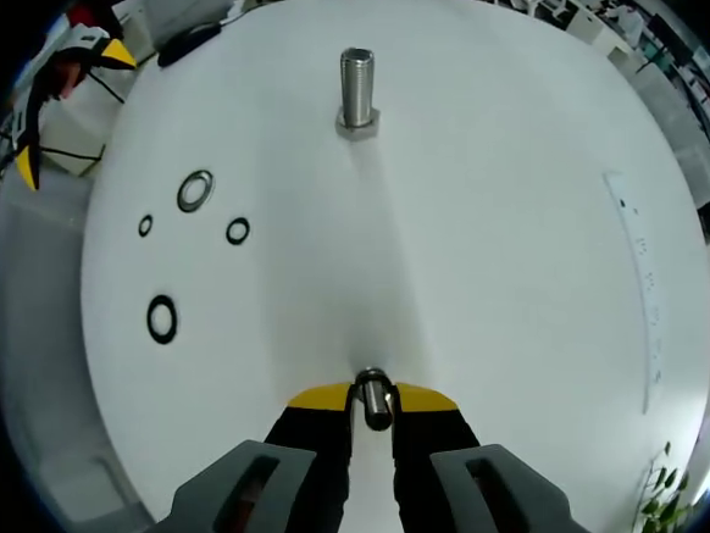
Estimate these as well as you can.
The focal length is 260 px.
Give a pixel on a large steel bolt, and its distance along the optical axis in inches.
<358, 89>, 5.0 inches
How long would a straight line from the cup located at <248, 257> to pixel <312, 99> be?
cup not visible
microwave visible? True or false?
false
